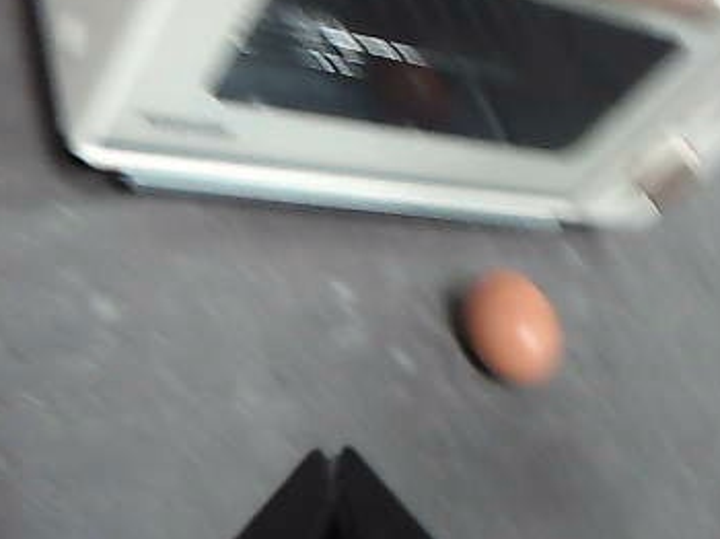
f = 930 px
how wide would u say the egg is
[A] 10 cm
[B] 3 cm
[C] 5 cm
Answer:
[C] 5 cm
